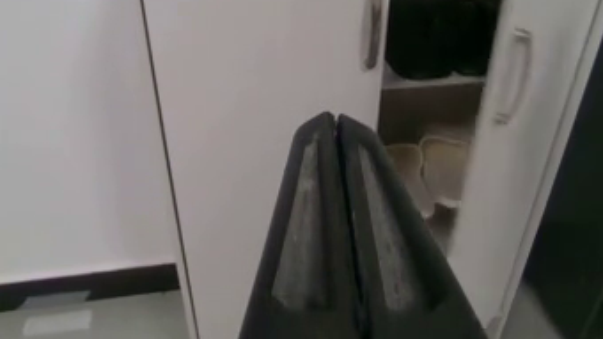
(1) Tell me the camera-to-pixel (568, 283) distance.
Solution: 1020 mm
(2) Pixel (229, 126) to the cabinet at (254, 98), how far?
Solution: 43 mm
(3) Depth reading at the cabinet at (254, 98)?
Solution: 611 mm
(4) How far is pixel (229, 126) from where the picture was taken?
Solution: 626 mm
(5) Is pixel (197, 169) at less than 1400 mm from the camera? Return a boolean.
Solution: true
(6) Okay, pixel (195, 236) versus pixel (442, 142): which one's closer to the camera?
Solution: pixel (195, 236)
